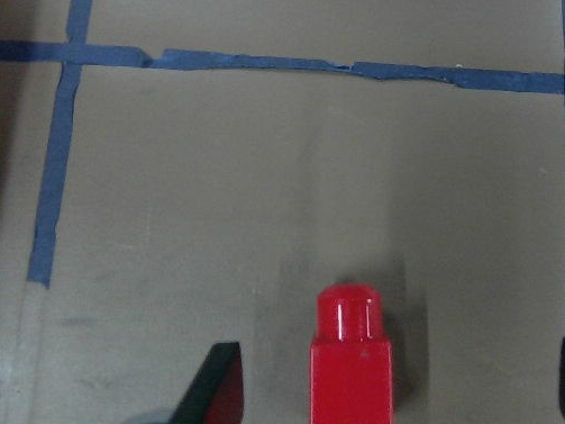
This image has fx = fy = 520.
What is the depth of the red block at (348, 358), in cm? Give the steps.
Physical span: about 3.1 cm
Edges: (311, 358), (391, 358)
Span in the image = 391 - 311 = 80 px
Distance from the camera = focal length * physical span / span in the image = 520 * 3.1 / 80 = 20.1 cm
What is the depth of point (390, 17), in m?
0.258
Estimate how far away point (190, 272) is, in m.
0.235
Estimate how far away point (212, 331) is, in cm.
23.1
